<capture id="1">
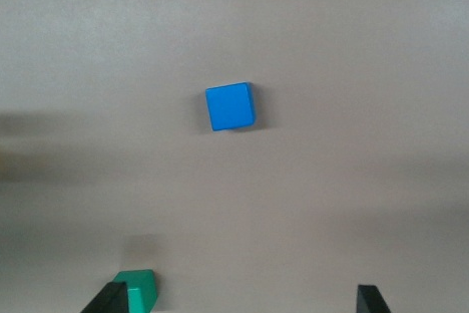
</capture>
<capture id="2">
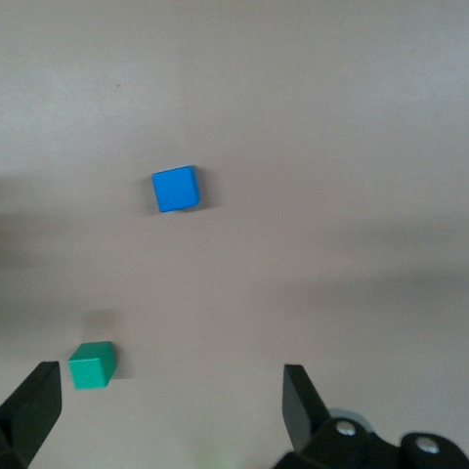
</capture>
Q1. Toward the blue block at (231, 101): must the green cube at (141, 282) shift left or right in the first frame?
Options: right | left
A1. right

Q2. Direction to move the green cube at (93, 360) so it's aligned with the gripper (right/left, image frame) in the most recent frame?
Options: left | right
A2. right

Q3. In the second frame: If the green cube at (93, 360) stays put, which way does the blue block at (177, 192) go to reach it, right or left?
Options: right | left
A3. left

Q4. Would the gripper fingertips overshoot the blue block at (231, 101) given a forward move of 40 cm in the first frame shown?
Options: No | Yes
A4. Yes

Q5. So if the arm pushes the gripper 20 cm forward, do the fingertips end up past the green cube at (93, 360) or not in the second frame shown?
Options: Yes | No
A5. No

